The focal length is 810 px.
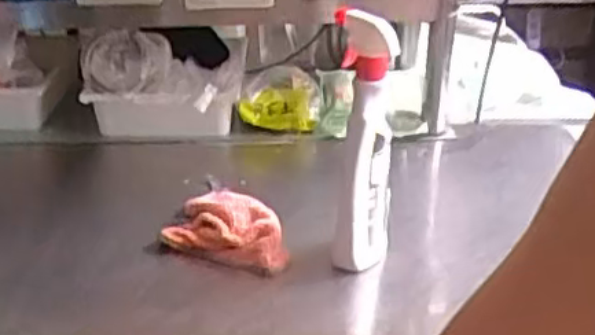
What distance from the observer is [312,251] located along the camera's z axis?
0.901 meters

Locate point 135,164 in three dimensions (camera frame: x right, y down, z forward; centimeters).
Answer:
(-22.3, -0.5, 110.5)

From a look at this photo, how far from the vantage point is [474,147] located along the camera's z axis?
1171 millimetres

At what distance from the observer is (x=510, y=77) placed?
147.5 cm

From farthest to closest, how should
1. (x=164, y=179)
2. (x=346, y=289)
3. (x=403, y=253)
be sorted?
(x=164, y=179) → (x=403, y=253) → (x=346, y=289)

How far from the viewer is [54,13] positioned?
3.548 feet

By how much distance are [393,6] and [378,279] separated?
44.0 cm

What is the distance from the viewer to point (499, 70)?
4.867ft

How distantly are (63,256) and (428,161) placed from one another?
0.526 metres

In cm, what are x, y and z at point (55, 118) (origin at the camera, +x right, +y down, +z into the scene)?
(-34.8, -7.1, 115.1)

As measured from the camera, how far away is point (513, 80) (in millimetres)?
1467

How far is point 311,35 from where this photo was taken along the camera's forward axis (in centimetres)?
140.7

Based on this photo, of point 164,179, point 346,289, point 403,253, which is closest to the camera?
point 346,289

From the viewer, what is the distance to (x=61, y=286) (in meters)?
0.839

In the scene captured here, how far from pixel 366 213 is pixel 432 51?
41.8 cm

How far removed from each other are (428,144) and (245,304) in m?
0.480

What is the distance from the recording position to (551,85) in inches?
58.03

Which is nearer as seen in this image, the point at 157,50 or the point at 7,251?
the point at 7,251

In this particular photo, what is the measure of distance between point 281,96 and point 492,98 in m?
0.371

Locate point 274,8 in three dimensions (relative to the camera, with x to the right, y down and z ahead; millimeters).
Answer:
(-32, -212, 1108)

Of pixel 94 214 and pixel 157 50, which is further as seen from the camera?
pixel 157 50

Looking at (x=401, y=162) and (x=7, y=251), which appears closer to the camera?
(x=7, y=251)
